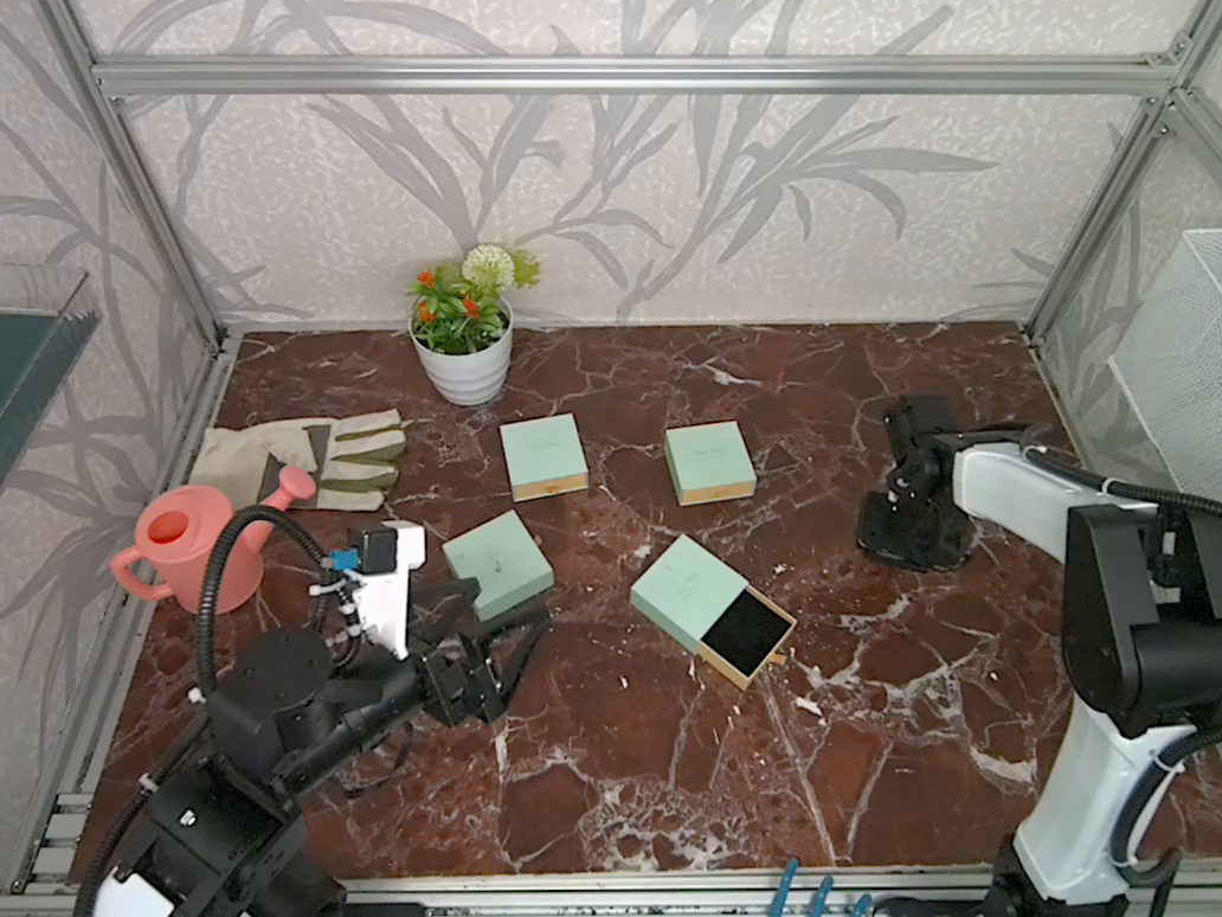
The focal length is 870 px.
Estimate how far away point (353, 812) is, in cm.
83.2
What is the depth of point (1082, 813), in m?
0.59
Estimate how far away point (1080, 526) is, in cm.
54.4
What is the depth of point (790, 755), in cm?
86.1
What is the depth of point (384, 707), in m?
0.60
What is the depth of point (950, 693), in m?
0.90
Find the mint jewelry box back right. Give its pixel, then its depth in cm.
(711, 463), 105.5 cm
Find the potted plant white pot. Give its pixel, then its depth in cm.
(480, 376), 109.5 cm
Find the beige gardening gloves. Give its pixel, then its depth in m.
(352, 460), 1.076 m
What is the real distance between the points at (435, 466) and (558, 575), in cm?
22.3
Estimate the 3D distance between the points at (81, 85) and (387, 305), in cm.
44.8
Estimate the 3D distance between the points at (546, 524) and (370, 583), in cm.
44.4
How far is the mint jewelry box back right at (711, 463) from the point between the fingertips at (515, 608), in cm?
43.1
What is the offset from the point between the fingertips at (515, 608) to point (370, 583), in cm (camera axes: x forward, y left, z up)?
-8.6, 9.3, 3.7
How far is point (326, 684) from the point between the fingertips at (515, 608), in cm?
19.5
